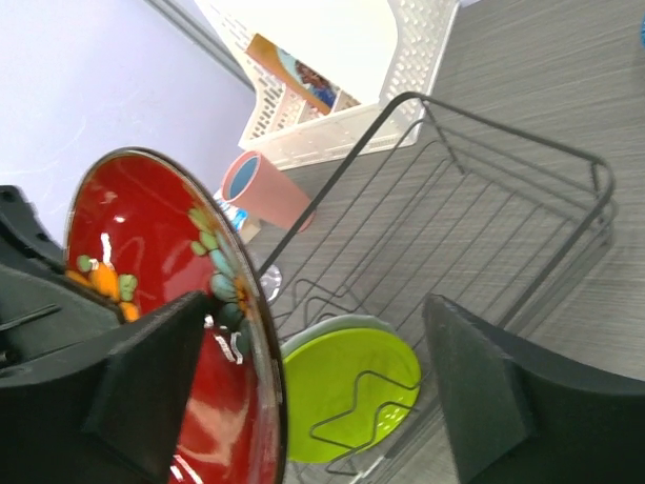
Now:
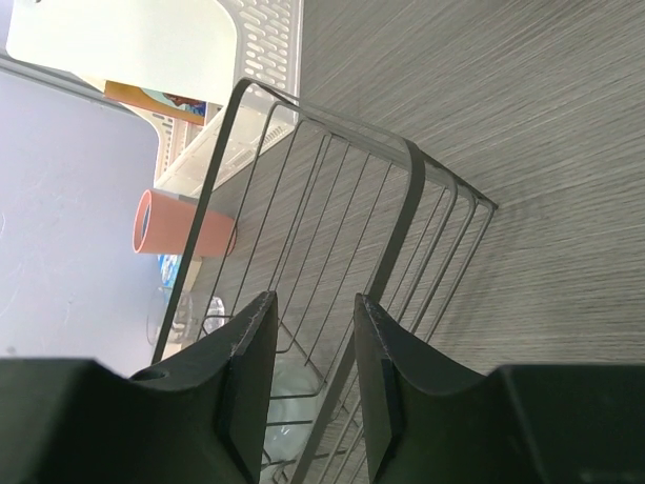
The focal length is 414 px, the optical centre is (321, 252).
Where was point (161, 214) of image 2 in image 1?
[262, 176]
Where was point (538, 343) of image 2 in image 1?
hidden
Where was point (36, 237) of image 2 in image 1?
[106, 150]
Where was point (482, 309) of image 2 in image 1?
[585, 358]
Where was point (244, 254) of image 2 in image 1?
[319, 237]
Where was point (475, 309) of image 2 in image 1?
[577, 356]
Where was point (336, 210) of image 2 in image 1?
[443, 231]
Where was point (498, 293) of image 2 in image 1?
[605, 349]
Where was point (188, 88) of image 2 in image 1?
[336, 76]
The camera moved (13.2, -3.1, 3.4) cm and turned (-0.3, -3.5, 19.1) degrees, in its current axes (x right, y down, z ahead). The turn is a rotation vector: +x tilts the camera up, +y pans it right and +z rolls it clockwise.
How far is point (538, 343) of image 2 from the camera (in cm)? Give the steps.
Match in image 1: hidden, so can't triangulate
Estimated depth ≈ 23.2 cm
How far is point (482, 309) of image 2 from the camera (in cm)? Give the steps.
Match in image 1: (585, 358)
Lens distortion: small
With the camera's turn undone = (585, 358) rotated by (0.3, 3.5, -19.1) degrees = (643, 260)
Parallax in x = 643 - 482 = 161 px
Pixels from centre = 643 - 321 = 322 px
Depth = (focal length * move right - pixels from centre * move ahead) / parallax = (414 * 13.2 - 322 * 3.4) / 161 = (5464.8 - 1094.8) / 161 = 4370 / 161 = 27.1 cm
